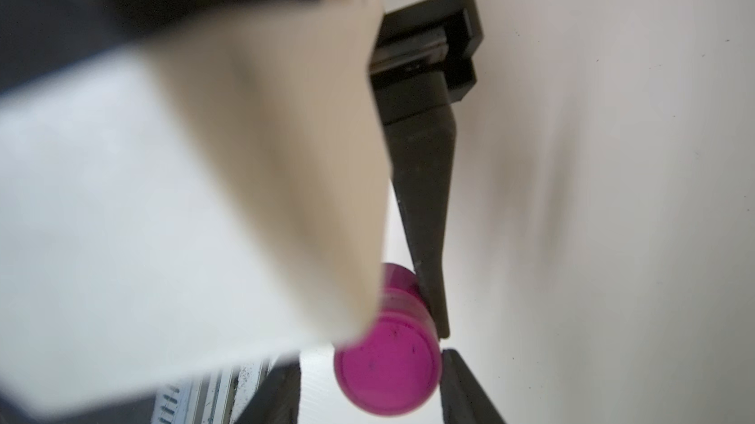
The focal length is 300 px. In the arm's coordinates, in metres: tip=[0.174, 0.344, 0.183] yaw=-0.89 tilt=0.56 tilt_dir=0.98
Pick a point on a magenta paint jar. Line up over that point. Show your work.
Magenta paint jar: pixel (386, 368)
Where the gripper would land: (365, 372)
Offset right in the image ~ 0.007 m
Offset up in the image ~ 0.001 m
Image right, in the arm's axes = (cos(yaw), sin(yaw)) = (cos(-0.89), sin(-0.89)) = (0.629, -0.777)
Image up, in the arm's axes = (-sin(yaw), cos(yaw)) = (0.777, 0.629)
Move = offset right * image right + offset up * image up = 0.007 * (0.629, -0.777) + 0.001 * (0.777, 0.629) = (0.005, -0.005) m
New position = tip + move = (0.174, 0.344) + (0.005, -0.005) = (0.179, 0.339) m
Distance to move = sqrt(0.005**2 + (-0.005)**2) = 0.007 m
Lined up to begin with (within 0.02 m)? 0.007 < 0.02, so yes
